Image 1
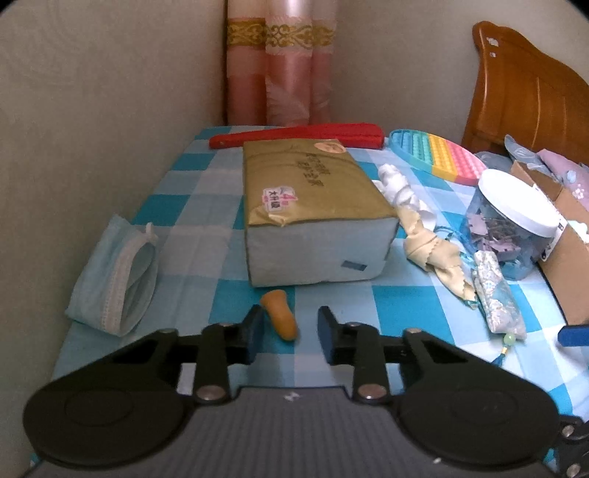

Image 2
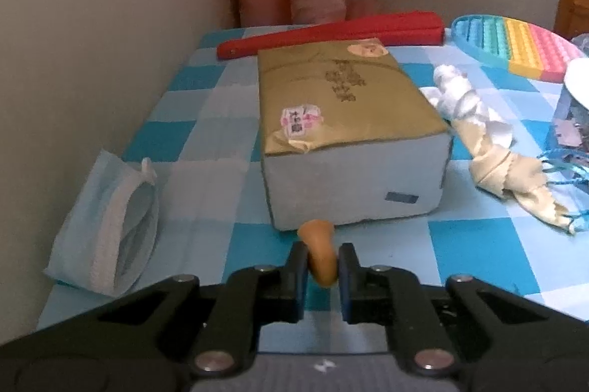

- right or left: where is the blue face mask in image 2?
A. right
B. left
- B
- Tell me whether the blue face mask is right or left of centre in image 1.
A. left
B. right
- A
